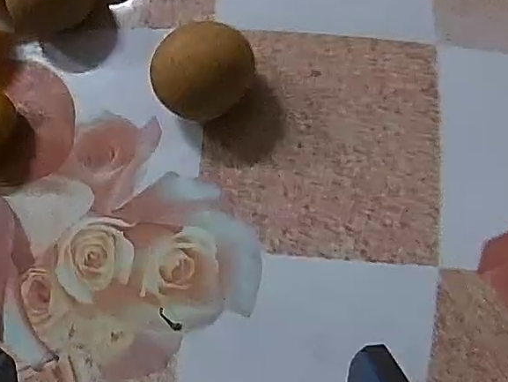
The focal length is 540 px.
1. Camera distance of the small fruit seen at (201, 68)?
It's 0.128 metres away.
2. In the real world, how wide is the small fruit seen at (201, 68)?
I'd put it at 0.026 metres.
